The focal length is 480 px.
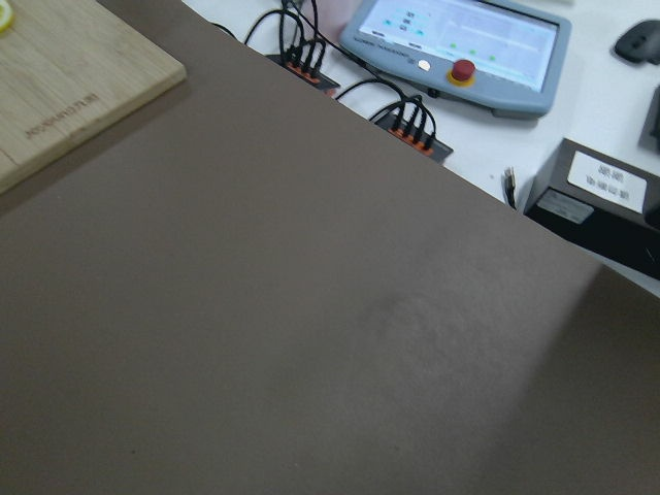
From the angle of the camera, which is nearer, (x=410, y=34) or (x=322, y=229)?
(x=322, y=229)

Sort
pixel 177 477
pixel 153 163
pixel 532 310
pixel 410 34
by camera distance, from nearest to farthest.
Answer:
pixel 177 477, pixel 532 310, pixel 153 163, pixel 410 34

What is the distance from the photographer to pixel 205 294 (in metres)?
0.368

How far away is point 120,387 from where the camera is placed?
328 millimetres

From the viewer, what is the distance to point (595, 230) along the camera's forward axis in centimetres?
51.3

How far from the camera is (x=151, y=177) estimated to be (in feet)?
1.362

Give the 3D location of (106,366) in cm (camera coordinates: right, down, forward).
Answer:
(-15.8, 8.5, 33.5)

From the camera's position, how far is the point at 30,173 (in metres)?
0.401

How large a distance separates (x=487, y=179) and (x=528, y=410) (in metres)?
0.306

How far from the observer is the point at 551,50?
2.187 feet

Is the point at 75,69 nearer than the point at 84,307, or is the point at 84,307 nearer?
the point at 84,307

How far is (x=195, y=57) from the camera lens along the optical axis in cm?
49.2

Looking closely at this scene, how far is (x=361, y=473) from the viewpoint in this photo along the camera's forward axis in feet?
1.037

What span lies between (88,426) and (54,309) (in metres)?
0.092

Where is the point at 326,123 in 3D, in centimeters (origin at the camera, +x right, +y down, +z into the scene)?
(-0.5, -12.0, 46.7)

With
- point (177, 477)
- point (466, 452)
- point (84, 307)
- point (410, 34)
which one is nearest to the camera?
point (177, 477)

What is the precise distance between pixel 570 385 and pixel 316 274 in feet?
0.693

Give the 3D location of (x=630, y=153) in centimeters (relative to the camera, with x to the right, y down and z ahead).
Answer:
(39.0, -12.1, 62.0)

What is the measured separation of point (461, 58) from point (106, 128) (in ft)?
1.496

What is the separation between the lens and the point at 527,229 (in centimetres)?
42.6

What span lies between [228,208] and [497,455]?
280 mm

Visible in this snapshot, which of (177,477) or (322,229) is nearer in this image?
(177,477)

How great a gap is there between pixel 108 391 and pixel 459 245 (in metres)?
0.294
